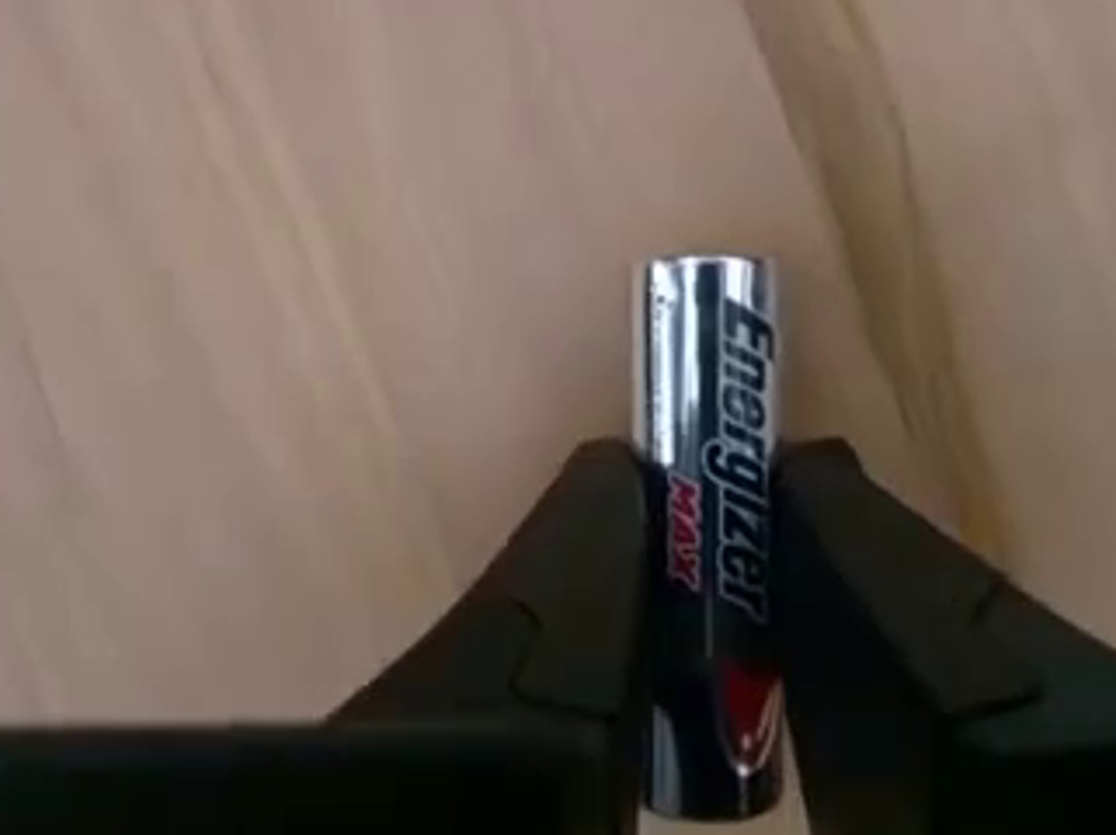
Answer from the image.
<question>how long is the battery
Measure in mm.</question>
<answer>Roughly 39 mm</answer>
